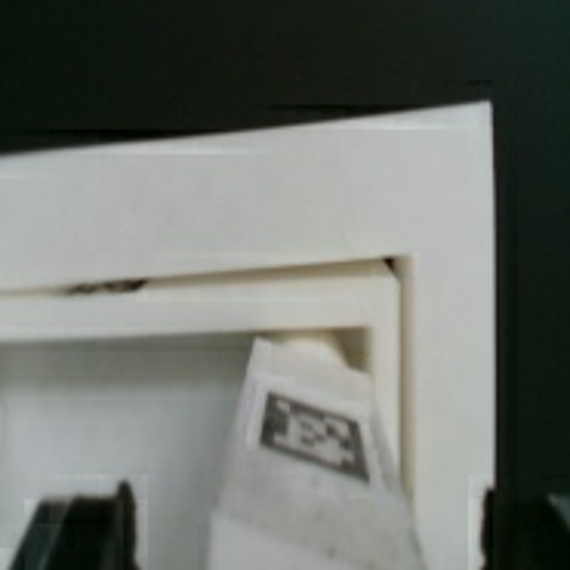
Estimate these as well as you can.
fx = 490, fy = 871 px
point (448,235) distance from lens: 12 cm
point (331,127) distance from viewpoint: 12 cm
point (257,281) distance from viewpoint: 12 cm
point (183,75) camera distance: 15 cm
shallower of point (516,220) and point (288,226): point (288,226)
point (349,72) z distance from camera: 15 cm
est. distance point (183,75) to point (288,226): 5 cm
